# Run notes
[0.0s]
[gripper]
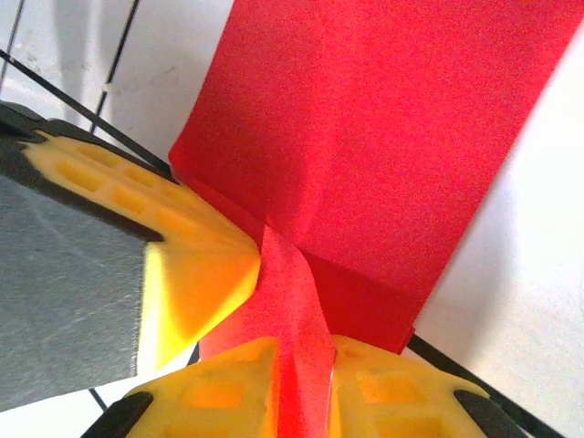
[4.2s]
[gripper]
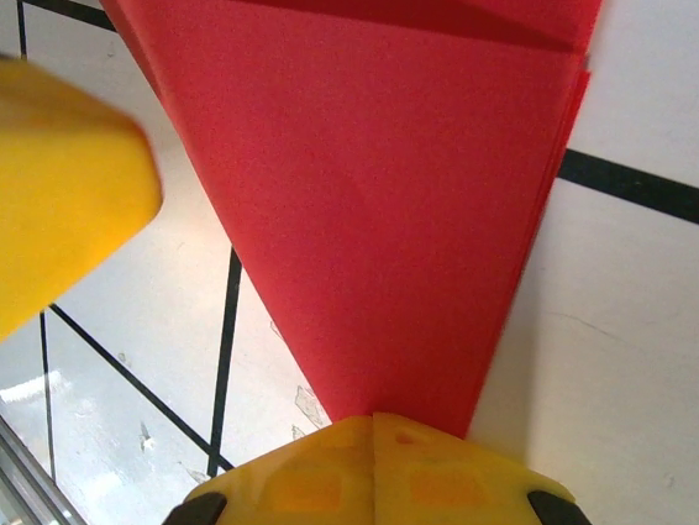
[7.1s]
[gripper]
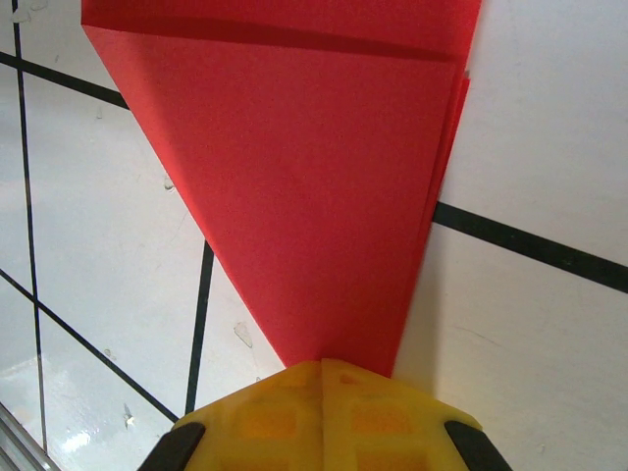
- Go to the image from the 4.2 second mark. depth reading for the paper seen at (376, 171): 7.6 cm
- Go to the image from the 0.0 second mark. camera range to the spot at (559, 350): 7.3 cm
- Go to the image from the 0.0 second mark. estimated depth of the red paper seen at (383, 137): 9.2 cm
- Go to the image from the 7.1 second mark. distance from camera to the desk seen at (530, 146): 6.2 cm
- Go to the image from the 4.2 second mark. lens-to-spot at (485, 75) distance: 6.4 cm
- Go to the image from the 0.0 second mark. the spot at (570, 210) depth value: 7.3 cm
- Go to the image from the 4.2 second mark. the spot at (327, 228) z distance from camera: 8.5 cm
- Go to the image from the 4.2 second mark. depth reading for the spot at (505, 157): 6.5 cm
